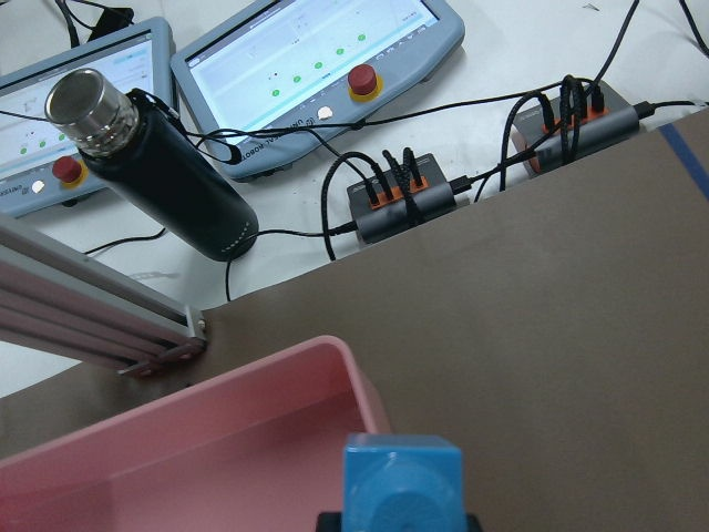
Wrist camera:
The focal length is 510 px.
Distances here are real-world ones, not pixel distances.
Measured point to point, the point at (x=688, y=408) and the point at (x=271, y=208) are 411 mm apart.
Measured point to point, the point at (x=99, y=62) and the point at (x=94, y=134) are 395 mm apart.
Measured point to point, the point at (x=643, y=108) and the point at (x=366, y=420) are 399 mm apart.
The scene depth at the point at (x=217, y=457) is 360 mm.
Seen from the camera, the point at (x=688, y=408) lies at a depth of 302 mm.
